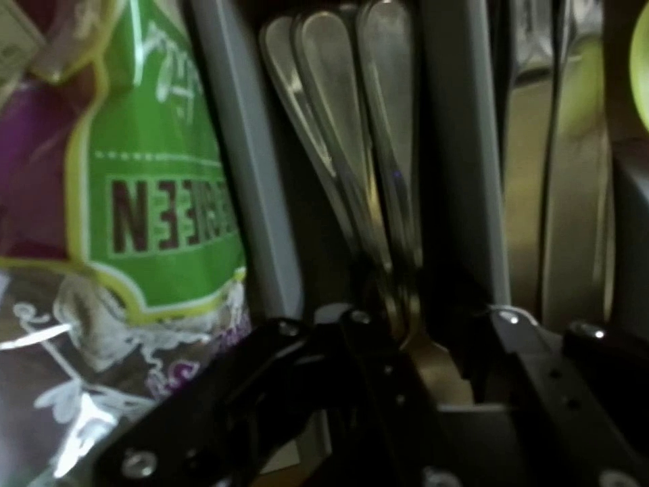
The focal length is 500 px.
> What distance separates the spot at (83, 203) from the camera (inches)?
3.4 in
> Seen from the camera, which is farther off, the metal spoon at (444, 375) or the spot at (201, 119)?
the metal spoon at (444, 375)
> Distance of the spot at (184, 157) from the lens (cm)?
9.8 cm
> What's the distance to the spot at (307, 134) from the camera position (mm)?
163 mm
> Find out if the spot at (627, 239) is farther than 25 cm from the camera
no
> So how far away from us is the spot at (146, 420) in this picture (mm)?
89 mm
